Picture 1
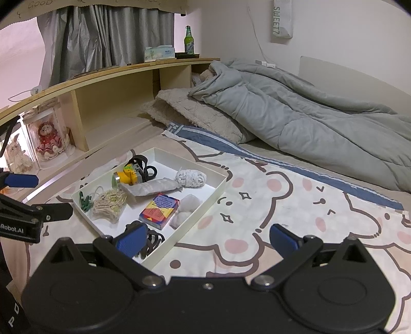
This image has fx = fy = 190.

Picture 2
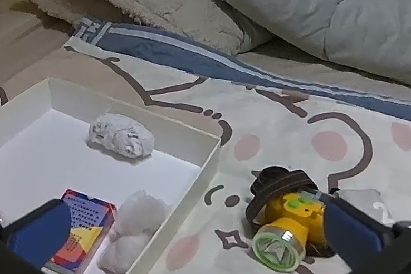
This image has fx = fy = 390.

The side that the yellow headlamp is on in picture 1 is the left.
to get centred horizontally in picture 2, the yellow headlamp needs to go left.
